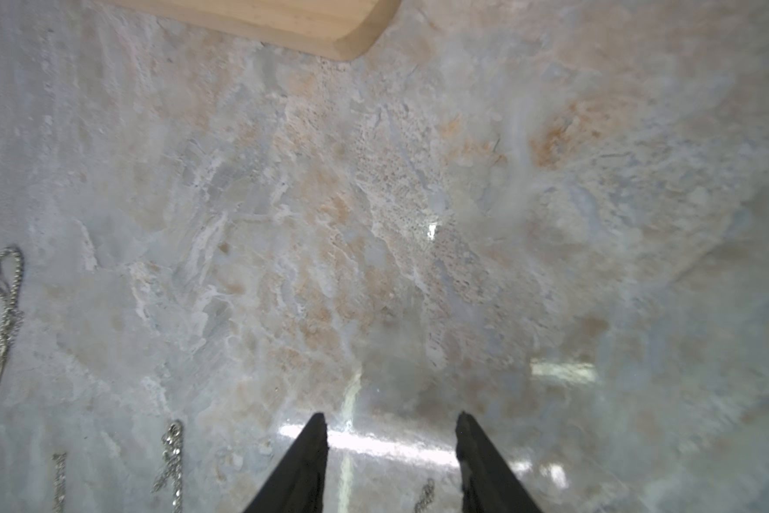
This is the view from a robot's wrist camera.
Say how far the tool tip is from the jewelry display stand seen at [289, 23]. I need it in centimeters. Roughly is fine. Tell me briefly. Around 14 cm to the jewelry display stand seen at [289, 23].
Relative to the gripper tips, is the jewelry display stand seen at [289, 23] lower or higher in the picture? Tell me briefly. In the picture, the jewelry display stand seen at [289, 23] appears higher than the gripper tips.
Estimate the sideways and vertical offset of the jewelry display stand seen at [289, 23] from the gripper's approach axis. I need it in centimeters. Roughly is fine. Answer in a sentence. The alignment correction needed for the jewelry display stand seen at [289, 23] in the gripper frame is 4 cm left and 11 cm up.
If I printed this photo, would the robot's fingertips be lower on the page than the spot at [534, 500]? No.
